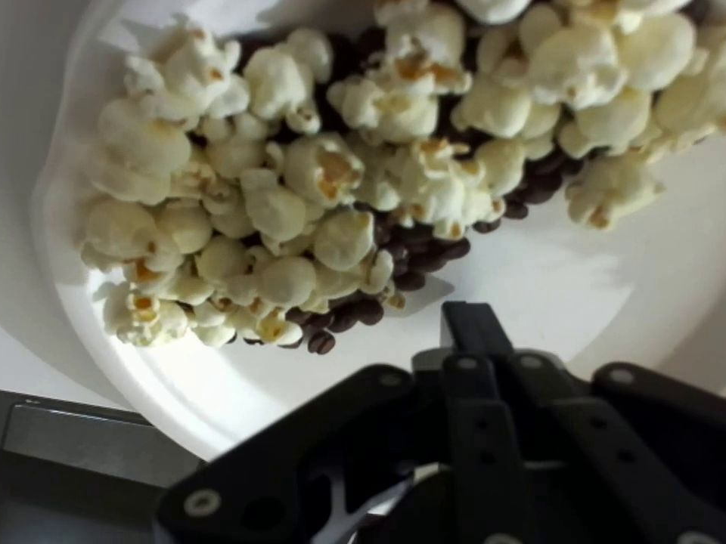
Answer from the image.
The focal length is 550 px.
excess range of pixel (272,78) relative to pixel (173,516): 3.0 centimetres.
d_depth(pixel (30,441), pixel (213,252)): 137.3 centimetres.
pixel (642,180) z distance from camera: 12.6 centimetres.
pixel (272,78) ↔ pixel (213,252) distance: 5.2 centimetres.
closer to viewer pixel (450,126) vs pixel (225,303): Pixel (450,126).
